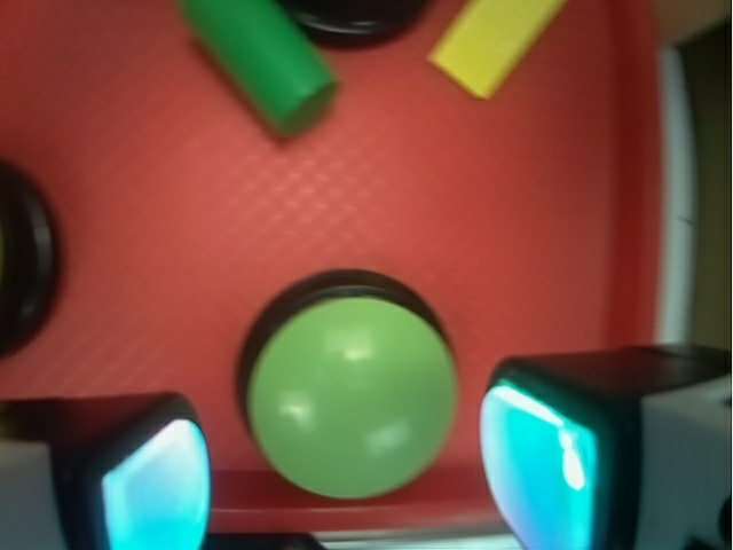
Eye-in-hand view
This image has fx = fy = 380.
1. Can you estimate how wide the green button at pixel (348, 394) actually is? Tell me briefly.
The green button at pixel (348, 394) measures 0.074 meters across.
